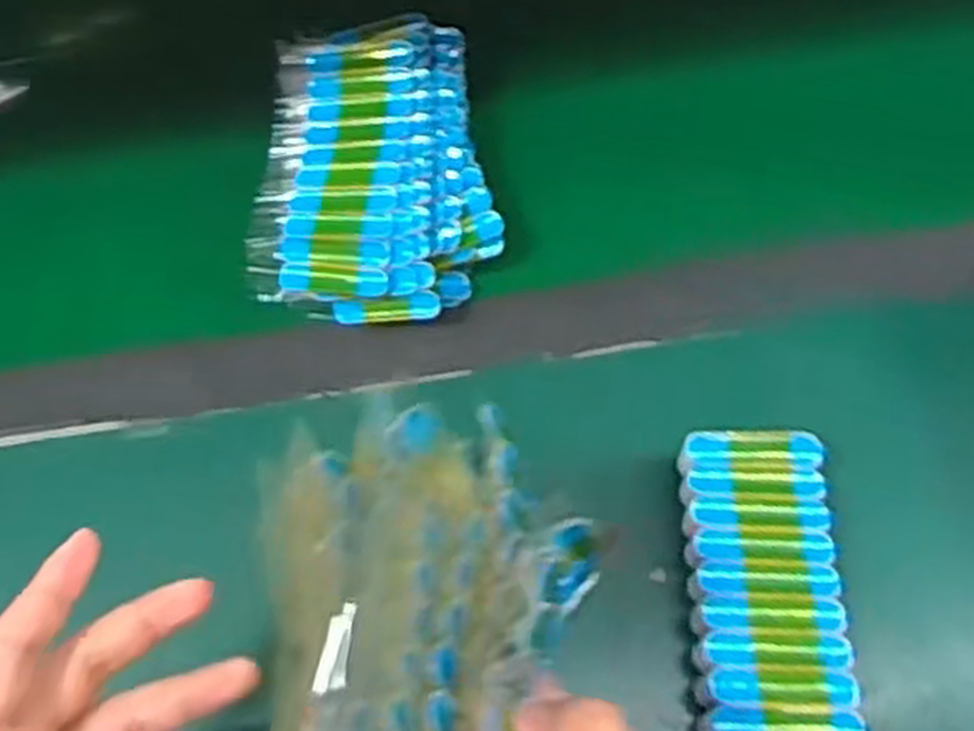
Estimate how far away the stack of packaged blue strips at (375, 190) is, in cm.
62.3
